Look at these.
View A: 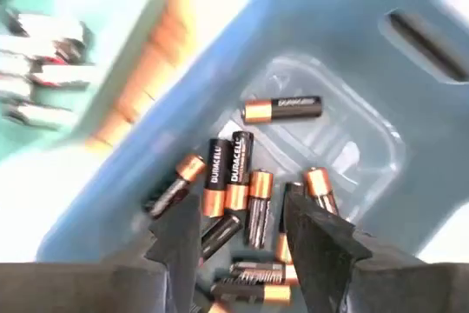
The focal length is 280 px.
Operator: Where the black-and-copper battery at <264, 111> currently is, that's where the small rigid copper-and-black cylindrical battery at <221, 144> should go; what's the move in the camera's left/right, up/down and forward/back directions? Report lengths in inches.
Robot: 1in to the right, 1in up, 0in back
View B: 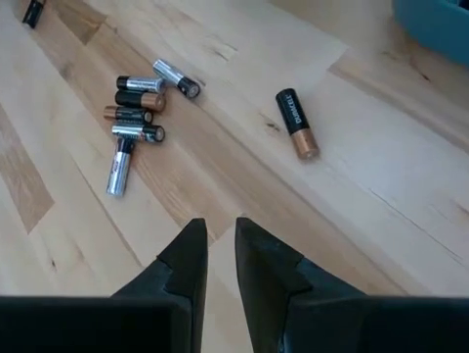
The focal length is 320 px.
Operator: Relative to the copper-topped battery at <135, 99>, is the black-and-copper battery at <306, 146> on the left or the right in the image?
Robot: right
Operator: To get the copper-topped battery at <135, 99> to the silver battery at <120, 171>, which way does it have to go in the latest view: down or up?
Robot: down
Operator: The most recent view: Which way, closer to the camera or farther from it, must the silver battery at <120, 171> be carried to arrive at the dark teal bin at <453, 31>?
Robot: closer
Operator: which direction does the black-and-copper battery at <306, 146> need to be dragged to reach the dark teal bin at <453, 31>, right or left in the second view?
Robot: right
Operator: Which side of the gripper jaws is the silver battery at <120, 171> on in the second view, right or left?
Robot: left
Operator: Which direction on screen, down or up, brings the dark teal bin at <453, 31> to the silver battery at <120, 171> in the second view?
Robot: down
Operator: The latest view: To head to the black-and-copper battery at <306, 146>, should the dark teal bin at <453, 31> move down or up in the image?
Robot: down
